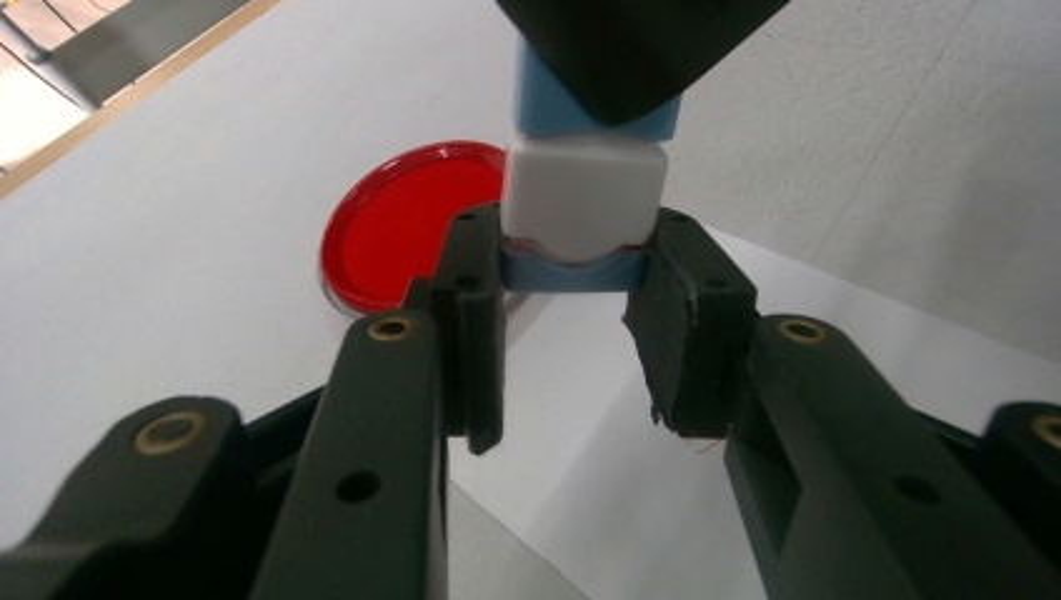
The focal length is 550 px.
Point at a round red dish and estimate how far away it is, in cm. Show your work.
Pixel: (384, 231)
Opposite edges: (332, 291), (480, 143)
Apparent size = √((480 − 332)² + (291 − 143)²) = 209 px
Actual size ≈ 7.4 cm
Depth = focal length × actual size / apparent size = 550 × 7.4 / 209 = 19.5 cm
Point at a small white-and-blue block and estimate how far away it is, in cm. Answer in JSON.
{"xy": [551, 113], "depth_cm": 7.2}
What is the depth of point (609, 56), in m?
0.064
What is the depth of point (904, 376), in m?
0.129
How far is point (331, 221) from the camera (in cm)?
19.1
